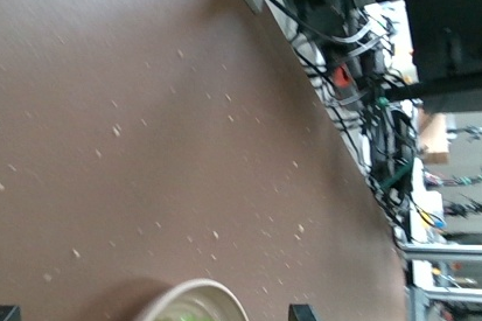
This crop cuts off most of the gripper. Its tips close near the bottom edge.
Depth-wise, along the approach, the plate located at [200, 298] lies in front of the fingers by 0.129 metres.
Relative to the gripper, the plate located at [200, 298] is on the right.
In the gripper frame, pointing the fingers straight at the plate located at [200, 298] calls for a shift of 0.020 metres right and 0.052 metres down.
